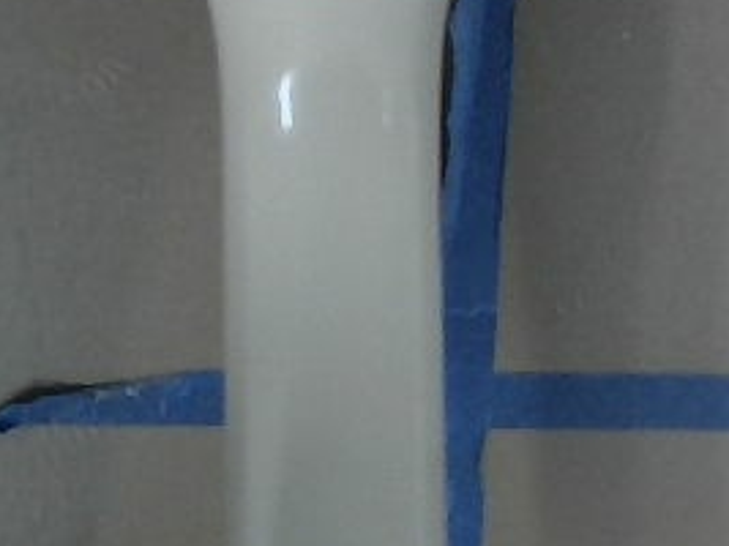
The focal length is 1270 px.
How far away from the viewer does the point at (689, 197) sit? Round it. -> 0.20 m.
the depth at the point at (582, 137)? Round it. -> 0.19 m.
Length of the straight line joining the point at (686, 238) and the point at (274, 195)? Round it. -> 0.09 m.
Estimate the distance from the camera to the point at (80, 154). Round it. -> 0.19 m.
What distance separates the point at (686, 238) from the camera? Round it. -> 0.20 m.
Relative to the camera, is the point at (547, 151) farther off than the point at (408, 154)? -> Yes.
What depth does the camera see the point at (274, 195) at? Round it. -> 0.13 m.
